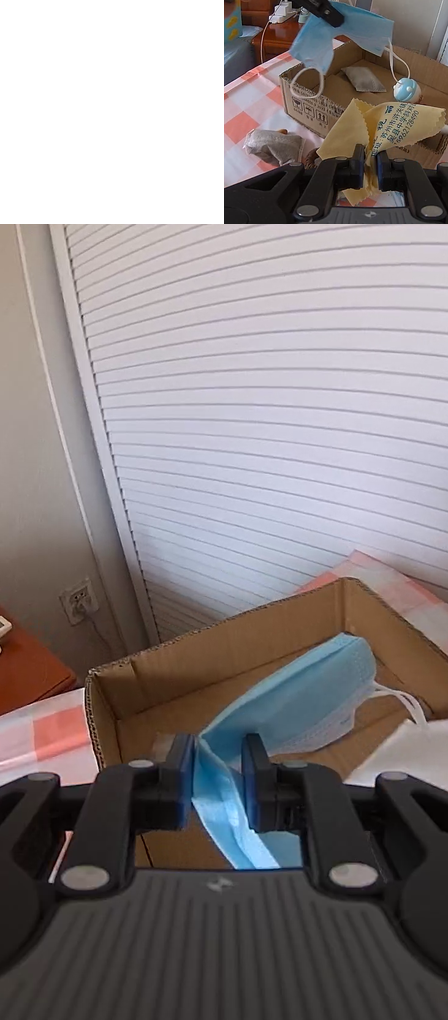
Query: How far away from the viewer does the blue-white ball toy near (407, 90) sit?
Result: 13.3 inches
Query: Please estimate how far the blue-white ball toy near (407, 90) lies from the mask near (349, 31).
Result: 5.9 inches
Query: depth of the yellow printed cloth near (392, 125)
Result: 5.2 inches
Query: checking depth order, point (354, 187) or the mask near (349, 31) nearer the camera?
Result: point (354, 187)
Query: Find the real distance, not the image one, between the grey pouch near (273, 146) and point (432, 23).
Result: 38.7 inches
Query: What is the depth value of the grey pouch near (273, 146)?
Result: 10.9 inches
Query: Order point (400, 3) and point (421, 189) by distance to the camera: which is closest?
Result: point (421, 189)
Query: how far away is point (411, 37) from the camera in this shot
Result: 39.2 inches
